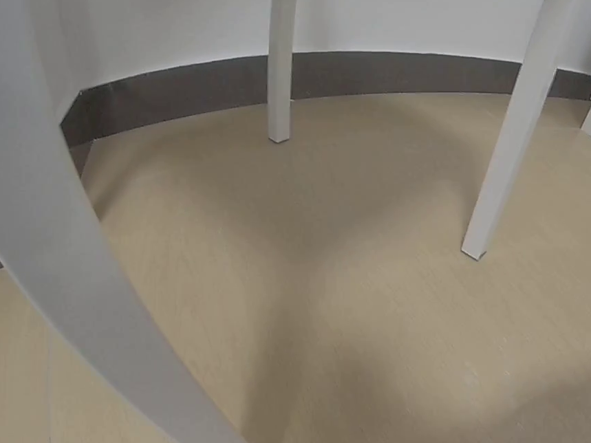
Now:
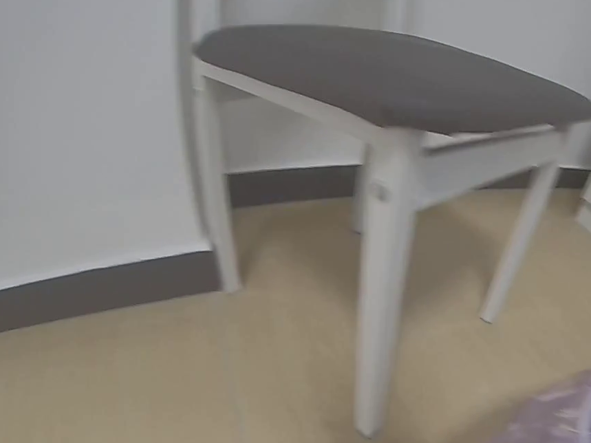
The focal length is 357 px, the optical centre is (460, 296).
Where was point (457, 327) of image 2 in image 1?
[423, 268]
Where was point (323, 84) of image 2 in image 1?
moved
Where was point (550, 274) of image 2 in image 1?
[558, 191]
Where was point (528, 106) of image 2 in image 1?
out of view
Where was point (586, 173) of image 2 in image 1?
out of view
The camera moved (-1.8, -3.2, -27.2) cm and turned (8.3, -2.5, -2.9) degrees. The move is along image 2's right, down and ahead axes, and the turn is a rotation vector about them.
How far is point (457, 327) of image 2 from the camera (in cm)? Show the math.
Same point in image 1: (423, 268)
Lens distortion: small
Corrected for the turn = (423, 268) rotated by (-8.3, 2.5, 2.9) degrees = (439, 318)
Shift in x = 439 - 457 = -18 px
Pixels from centre = 439 - 460 = -21 px
Depth = (focal length * move right - pixels from centre * move ahead) / shift = (357 * (-1.8) - (-21) * (-27.2)) / (-18) = (-642.6 - 571.2) / (-18) = -1213.8 / (-18) = 67.4 cm
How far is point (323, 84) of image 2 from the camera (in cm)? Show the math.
Same point in image 1: it moved, so can't triangulate
Depth ~ 20.6 cm
